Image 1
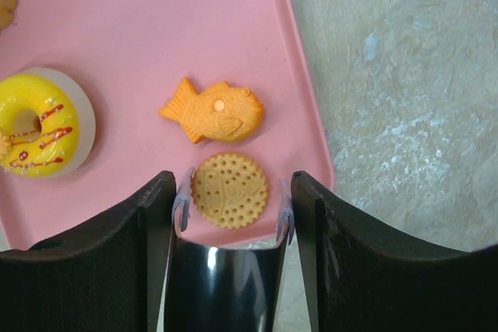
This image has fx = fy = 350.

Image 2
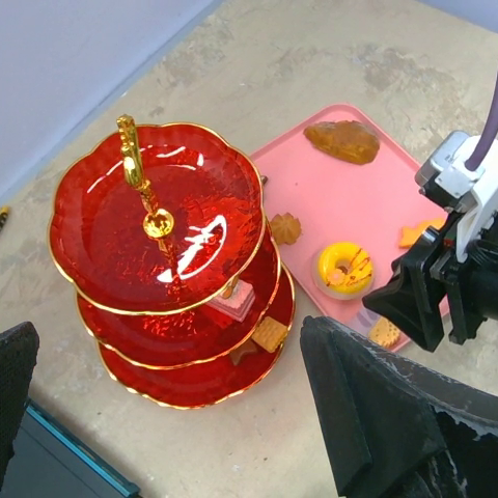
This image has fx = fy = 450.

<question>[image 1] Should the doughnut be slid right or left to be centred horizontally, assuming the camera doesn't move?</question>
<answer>right</answer>
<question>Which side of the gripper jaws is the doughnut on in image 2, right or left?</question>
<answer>right</answer>
